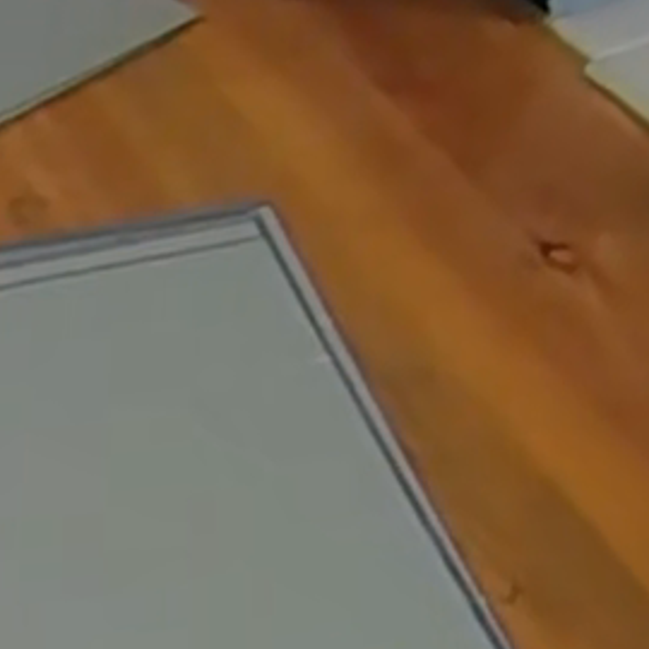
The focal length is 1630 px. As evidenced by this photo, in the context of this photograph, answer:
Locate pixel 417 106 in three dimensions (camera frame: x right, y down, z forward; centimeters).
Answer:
(2.3, -5.5, 41.1)

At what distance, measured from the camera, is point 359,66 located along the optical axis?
0.423 m

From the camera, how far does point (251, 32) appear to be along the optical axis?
1.447 feet

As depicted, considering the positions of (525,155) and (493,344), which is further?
(525,155)

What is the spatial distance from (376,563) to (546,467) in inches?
2.22

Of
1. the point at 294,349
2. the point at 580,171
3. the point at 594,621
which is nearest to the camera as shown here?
the point at 594,621

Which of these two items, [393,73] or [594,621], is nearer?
[594,621]

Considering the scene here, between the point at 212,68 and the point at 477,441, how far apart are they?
0.141 meters

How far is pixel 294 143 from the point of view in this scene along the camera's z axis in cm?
40.2

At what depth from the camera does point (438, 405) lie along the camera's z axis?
347 mm

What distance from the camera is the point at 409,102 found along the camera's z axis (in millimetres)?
412

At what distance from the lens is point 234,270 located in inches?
14.03

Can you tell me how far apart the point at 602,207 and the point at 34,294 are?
0.453 feet

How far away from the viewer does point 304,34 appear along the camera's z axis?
43.8 cm

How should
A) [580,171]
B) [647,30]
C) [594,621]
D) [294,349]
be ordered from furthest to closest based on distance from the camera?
[647,30]
[580,171]
[294,349]
[594,621]

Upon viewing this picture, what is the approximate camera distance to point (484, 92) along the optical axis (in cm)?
42.1

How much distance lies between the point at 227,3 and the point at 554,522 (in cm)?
19.2

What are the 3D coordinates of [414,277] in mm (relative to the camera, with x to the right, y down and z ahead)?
(21, -11, 372)

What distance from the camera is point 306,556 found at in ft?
1.231

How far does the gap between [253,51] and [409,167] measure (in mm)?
65

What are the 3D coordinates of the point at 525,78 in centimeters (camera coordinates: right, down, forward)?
(5.3, -6.5, 43.0)

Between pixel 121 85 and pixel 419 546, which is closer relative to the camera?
pixel 419 546
